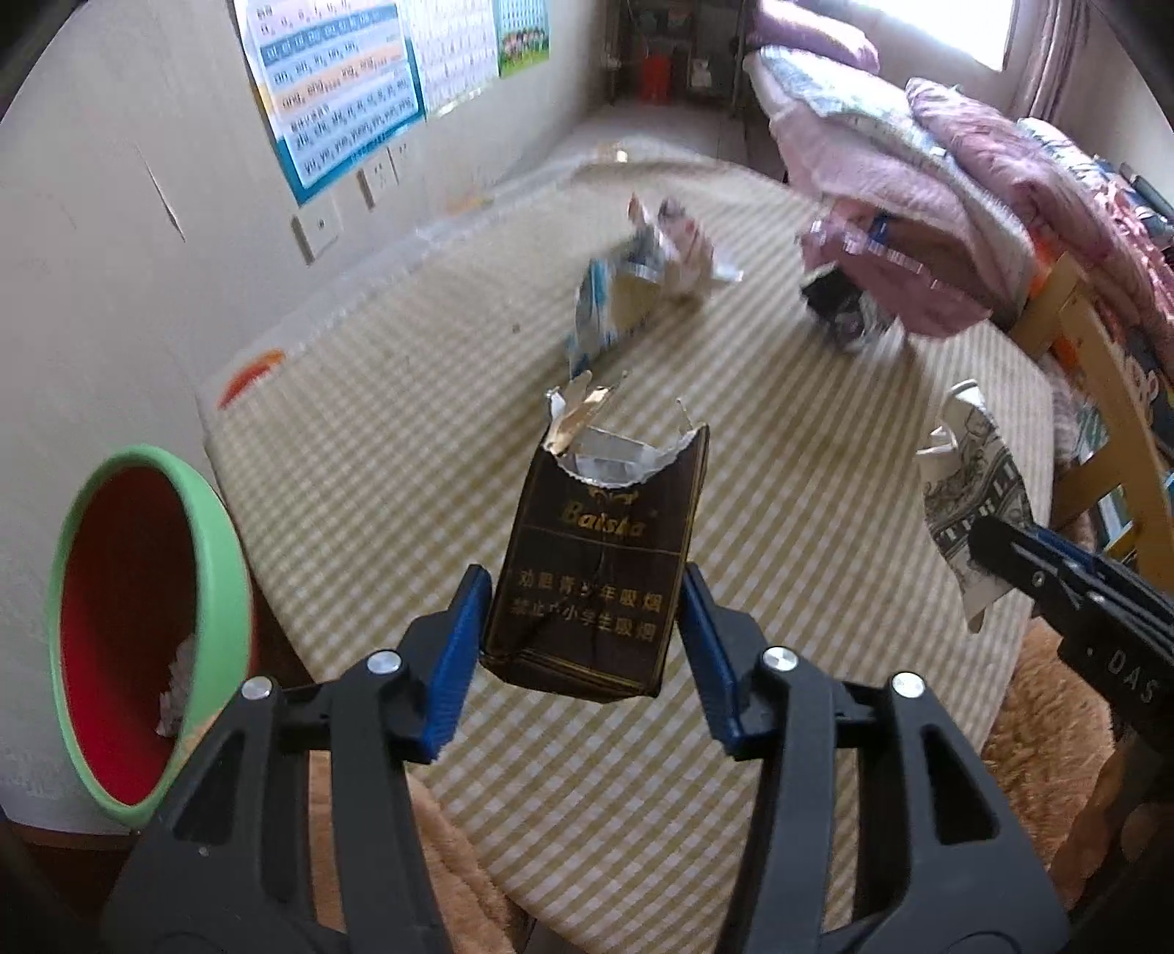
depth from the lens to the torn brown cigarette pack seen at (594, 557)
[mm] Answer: 110 mm.
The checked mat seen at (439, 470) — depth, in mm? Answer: 214 mm.
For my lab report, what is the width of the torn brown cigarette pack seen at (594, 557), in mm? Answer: 44 mm.
